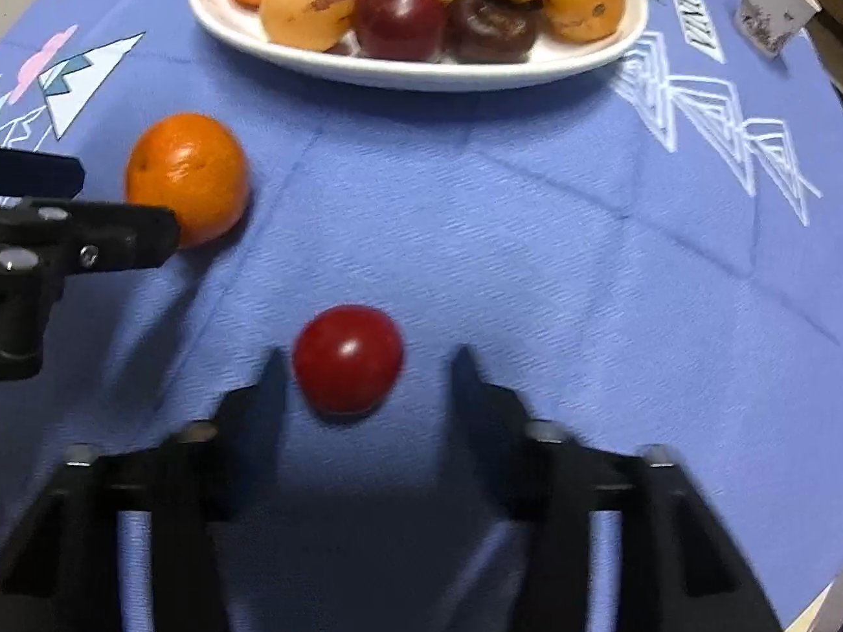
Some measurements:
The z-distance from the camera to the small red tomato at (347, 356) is 104 mm.
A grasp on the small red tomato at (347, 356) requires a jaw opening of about 32 mm.
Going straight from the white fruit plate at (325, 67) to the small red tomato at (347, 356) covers 96 mm.
